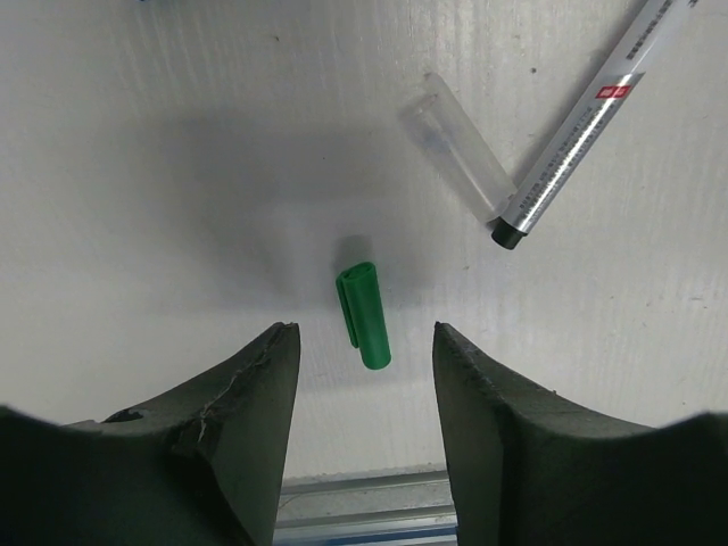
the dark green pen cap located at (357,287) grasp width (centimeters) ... 1.4
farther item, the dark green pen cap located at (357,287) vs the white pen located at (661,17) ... dark green pen cap
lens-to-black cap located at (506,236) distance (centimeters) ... 14.0
